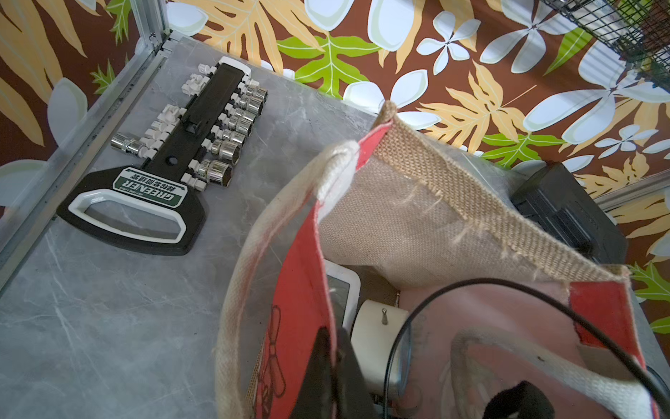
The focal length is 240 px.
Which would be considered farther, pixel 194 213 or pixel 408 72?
pixel 408 72

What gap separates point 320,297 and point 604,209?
1045 millimetres

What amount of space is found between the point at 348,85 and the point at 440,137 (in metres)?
0.26

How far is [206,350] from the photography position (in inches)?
9.79

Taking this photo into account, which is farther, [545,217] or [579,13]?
[545,217]

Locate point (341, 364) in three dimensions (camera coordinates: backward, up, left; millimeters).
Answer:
(-74, -44, -2)

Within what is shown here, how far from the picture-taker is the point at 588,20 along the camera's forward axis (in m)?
0.26

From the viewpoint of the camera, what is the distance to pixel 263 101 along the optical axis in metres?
0.40

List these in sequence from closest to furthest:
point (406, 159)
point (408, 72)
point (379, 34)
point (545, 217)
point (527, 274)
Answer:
1. point (406, 159)
2. point (527, 274)
3. point (379, 34)
4. point (408, 72)
5. point (545, 217)

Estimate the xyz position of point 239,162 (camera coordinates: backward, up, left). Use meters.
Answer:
(-0.349, 0.065, 0.141)

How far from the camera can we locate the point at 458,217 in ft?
0.61

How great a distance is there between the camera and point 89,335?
0.722 ft

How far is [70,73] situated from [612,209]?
125.4 cm

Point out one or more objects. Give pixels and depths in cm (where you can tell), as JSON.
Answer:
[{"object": "cream round clock", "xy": [376, 328]}, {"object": "black socket rack", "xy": [175, 143], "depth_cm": 31.0}]

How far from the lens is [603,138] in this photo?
0.56m

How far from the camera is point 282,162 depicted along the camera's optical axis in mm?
377

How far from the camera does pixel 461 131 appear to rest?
57.7cm

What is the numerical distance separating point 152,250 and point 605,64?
2.476 feet
